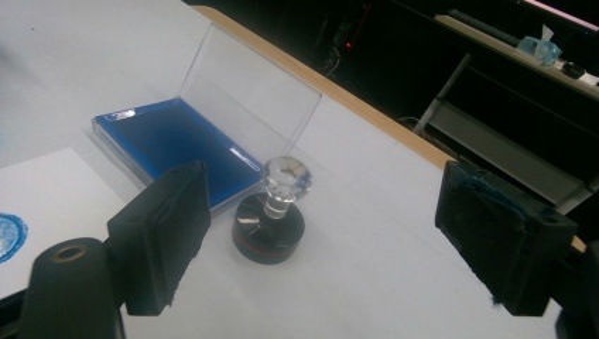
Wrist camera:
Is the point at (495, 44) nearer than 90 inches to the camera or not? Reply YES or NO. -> YES
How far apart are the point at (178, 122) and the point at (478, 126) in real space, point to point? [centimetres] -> 161.1
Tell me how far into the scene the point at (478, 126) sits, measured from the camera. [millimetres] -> 1528
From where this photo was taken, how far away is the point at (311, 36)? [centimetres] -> 163.4
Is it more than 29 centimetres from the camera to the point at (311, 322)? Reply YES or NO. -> NO
